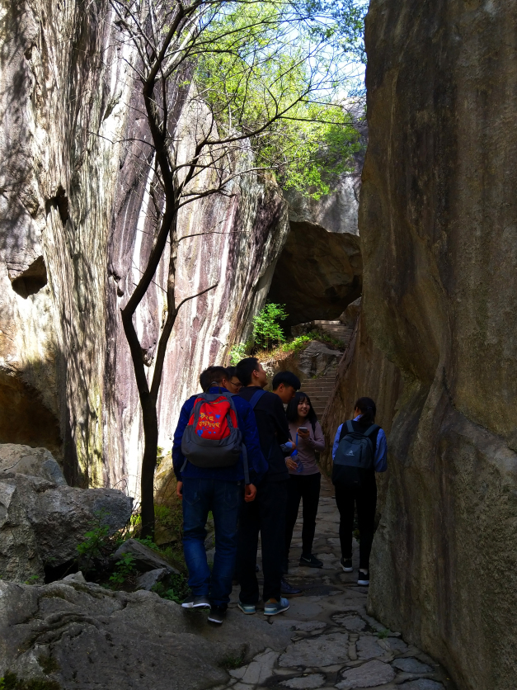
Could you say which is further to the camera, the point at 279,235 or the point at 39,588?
the point at 279,235

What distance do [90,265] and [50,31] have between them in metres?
3.05

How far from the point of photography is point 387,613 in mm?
4612

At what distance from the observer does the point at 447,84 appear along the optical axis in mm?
3687

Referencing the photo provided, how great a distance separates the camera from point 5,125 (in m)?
7.73

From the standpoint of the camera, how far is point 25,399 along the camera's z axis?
7.69 m

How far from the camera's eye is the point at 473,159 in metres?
3.48

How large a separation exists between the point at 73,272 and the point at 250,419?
5.52 metres

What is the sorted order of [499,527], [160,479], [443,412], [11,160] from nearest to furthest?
1. [499,527]
2. [443,412]
3. [11,160]
4. [160,479]

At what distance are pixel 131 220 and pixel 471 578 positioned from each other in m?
9.85

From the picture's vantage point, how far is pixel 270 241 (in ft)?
62.3

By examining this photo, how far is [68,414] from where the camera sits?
8452 mm

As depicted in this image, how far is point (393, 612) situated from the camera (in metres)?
4.53

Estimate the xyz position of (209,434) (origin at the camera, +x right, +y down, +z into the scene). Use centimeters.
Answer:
(-30, 55, 435)

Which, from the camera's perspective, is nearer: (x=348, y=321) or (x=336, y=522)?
(x=336, y=522)

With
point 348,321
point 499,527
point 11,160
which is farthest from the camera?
point 348,321

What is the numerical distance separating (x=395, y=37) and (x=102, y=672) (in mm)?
3912

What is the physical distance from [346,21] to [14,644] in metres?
6.72

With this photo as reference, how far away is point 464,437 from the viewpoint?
3.47 metres

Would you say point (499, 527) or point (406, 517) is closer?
point (499, 527)

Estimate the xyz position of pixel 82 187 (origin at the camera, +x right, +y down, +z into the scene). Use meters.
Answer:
(-2.42, -2.16, 9.91)

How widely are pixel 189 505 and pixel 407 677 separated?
5.25 feet

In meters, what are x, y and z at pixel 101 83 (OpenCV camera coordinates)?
(-2.30, -3.83, 10.58)
